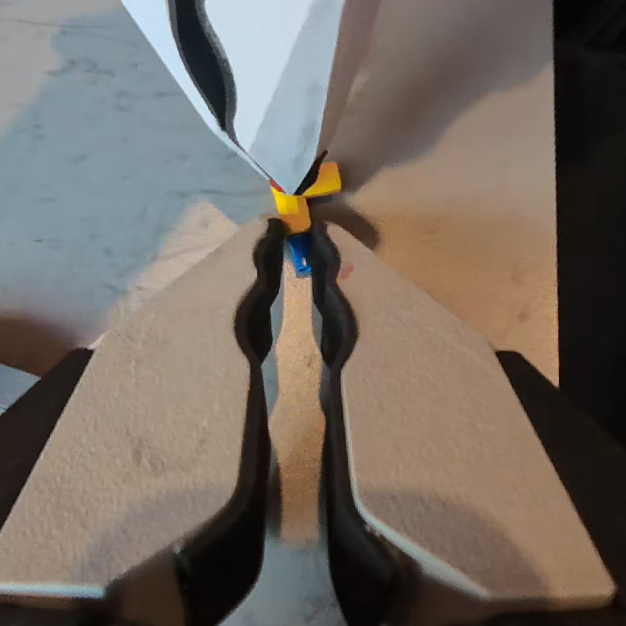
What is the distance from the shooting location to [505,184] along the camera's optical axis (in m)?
0.158

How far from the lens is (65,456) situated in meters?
0.079

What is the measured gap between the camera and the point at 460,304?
0.152m

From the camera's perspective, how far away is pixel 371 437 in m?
0.082

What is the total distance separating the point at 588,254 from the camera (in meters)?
0.248

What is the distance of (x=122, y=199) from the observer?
6.08 inches

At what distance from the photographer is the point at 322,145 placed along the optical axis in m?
0.122

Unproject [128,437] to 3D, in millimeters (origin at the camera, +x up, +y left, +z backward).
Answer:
(-15, 23, -81)

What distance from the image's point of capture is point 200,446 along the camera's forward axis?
80 millimetres

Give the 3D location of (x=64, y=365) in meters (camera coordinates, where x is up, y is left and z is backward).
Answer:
(-0.007, 0.036, -0.092)

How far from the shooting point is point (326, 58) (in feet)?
0.306

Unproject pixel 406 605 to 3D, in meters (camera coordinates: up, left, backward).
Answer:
(-0.031, -0.010, -0.071)
